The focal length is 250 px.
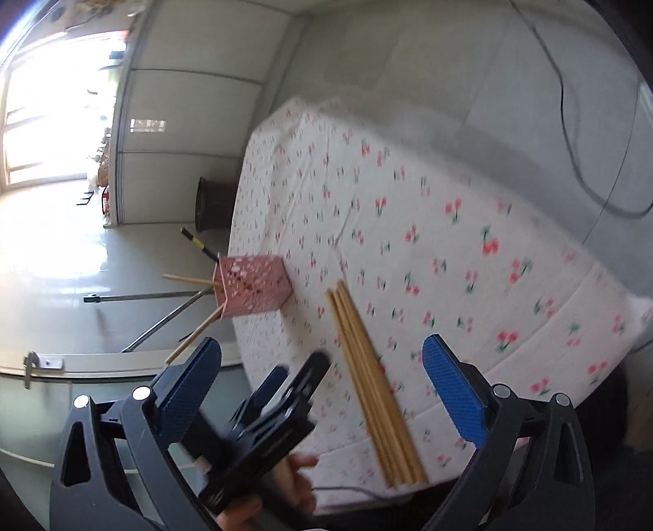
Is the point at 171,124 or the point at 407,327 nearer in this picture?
the point at 407,327

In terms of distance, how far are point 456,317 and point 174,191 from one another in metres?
1.33

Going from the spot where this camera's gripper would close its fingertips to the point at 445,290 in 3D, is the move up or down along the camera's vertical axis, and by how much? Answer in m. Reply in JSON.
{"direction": "up", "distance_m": 0.022}

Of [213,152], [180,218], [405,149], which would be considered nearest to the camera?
[405,149]

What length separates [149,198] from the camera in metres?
1.03

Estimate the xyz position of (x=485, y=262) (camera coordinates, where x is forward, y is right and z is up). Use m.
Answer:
(0.143, 0.110, 0.005)

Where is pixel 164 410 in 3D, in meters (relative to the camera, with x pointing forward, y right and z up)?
(0.061, -0.051, -0.046)

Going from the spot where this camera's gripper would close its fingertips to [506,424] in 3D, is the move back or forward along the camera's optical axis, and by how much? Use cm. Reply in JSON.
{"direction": "back", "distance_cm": 8.1}

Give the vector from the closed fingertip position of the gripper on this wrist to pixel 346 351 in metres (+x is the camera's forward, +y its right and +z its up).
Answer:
(0.133, 0.025, -0.051)

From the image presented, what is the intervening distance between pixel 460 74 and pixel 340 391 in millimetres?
601

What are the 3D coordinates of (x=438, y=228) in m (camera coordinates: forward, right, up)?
(0.174, 0.087, 0.031)

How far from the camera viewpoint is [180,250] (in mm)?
1079

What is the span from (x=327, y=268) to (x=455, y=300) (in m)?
0.16

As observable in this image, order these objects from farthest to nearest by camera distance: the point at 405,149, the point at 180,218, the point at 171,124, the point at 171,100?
the point at 180,218, the point at 171,124, the point at 171,100, the point at 405,149

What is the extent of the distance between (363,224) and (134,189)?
4.139 ft

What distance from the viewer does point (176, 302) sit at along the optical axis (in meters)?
0.87

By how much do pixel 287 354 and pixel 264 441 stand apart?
275 mm

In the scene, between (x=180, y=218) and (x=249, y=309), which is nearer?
(x=249, y=309)

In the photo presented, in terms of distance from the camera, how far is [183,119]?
86.2 centimetres

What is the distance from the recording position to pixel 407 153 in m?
0.19

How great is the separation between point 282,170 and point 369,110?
1.195ft

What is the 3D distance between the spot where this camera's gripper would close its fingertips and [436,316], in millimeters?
101

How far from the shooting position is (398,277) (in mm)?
210

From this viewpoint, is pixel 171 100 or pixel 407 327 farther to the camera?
pixel 171 100

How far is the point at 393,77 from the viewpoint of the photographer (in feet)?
1.55

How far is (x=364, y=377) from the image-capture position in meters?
0.24

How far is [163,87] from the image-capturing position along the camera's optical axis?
0.70 meters
